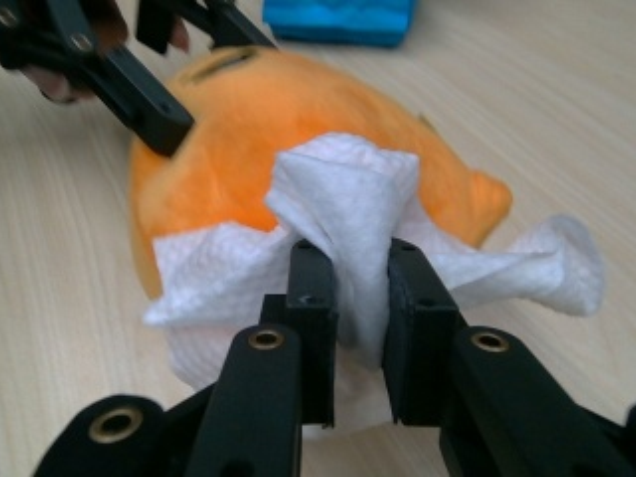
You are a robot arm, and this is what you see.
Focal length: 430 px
Seen from the camera, of the spot at pixel (261, 185) and the towel at (356, 227) the further one is the spot at pixel (261, 185).
Out of the spot at pixel (332, 233) and the toy at (229, 130), closest to the camera is the spot at pixel (332, 233).
The segment joining the toy at (229, 130) and the towel at (356, 227) has a length of 7.3 centimeters.
The distance separating the spot at pixel (261, 185) and the spot at pixel (110, 60) is roughly 7.8 centimeters.
The estimated distance from the spot at pixel (476, 163) to the spot at pixel (406, 293) is 20.8 centimeters.
The spot at pixel (289, 386) sits 5.6 centimeters from the camera.
The spot at pixel (456, 215) and the spot at pixel (476, 163) differ in depth, and the closer of them is the spot at pixel (456, 215).
